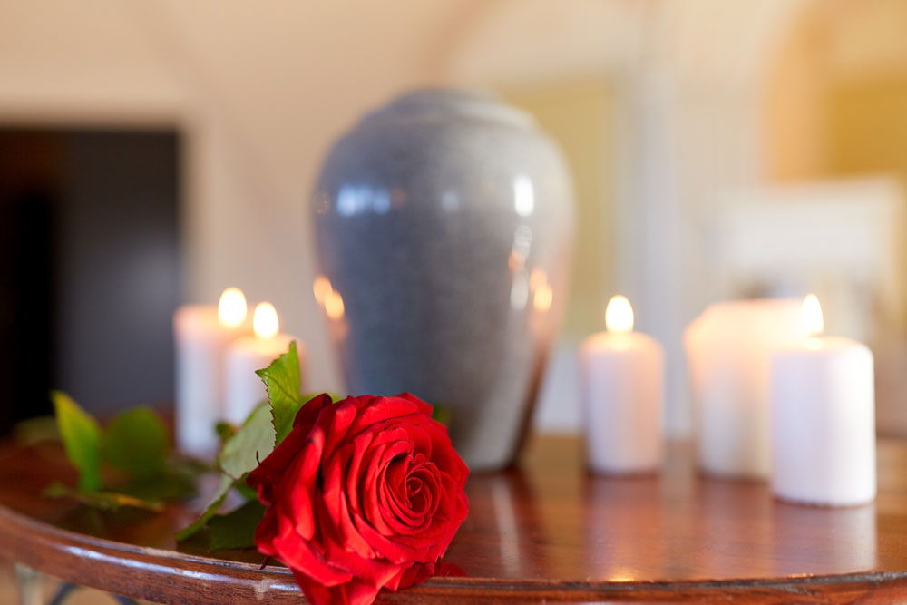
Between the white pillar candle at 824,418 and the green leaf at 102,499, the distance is 0.409 m.
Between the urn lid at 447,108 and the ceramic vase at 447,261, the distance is 0.108 m.
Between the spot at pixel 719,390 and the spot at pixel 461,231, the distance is 0.198 m.
